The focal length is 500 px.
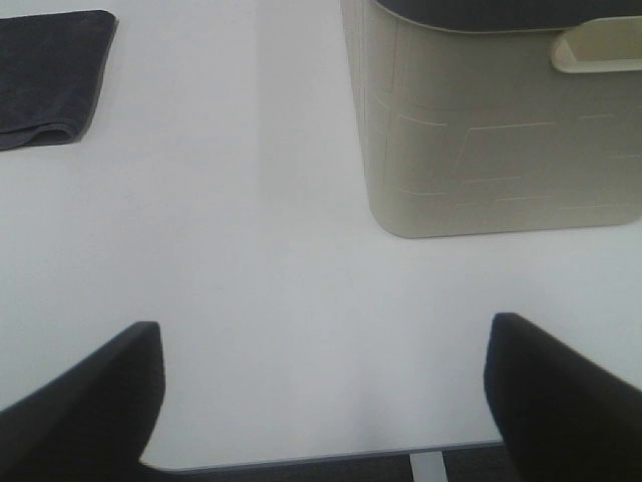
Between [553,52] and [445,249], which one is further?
[445,249]

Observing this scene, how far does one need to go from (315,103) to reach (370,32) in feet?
0.75

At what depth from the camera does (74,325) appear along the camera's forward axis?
359 mm

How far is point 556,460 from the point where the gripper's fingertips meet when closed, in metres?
0.05

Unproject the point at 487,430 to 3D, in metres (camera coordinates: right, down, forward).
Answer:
(0.103, 0.128, 0.315)

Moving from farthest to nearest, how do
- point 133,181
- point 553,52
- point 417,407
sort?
point 133,181 → point 417,407 → point 553,52

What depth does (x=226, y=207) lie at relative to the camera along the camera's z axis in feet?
1.35

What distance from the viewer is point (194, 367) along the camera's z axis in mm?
341

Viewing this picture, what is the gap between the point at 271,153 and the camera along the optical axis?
17.40 inches

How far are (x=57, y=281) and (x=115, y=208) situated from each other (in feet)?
0.24

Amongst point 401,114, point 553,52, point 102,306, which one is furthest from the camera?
point 102,306

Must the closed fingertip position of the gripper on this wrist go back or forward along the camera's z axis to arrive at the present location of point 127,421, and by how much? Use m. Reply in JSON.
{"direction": "back", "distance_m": 0.020}

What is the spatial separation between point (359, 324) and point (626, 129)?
202mm

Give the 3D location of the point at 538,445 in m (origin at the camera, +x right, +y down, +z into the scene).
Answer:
(0.042, 0.043, 0.098)

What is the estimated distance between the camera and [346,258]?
1.258 feet

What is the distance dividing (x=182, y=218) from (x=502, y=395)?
0.33m

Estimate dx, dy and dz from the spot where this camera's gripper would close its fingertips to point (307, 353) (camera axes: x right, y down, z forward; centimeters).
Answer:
(-1.0, 5.8, 22.4)

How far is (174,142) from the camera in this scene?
45.1 cm

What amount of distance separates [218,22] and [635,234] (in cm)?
44.4

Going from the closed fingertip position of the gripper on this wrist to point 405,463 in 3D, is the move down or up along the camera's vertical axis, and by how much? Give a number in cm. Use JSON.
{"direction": "down", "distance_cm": 11.4}

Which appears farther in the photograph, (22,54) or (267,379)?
(22,54)

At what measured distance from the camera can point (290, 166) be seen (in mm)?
433

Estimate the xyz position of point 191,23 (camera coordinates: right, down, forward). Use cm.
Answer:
(-14.0, -21.5, 54.2)

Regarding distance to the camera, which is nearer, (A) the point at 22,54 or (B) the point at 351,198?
(B) the point at 351,198

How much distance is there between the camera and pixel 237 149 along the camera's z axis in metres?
0.45

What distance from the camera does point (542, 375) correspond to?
0.10 metres

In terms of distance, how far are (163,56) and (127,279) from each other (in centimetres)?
25.2
